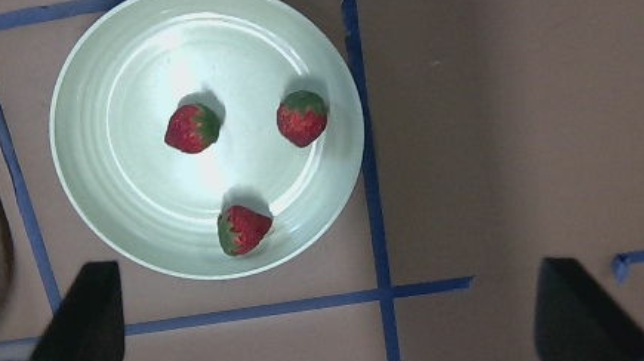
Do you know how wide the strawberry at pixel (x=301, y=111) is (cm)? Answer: Best guess: 3.3 centimeters.
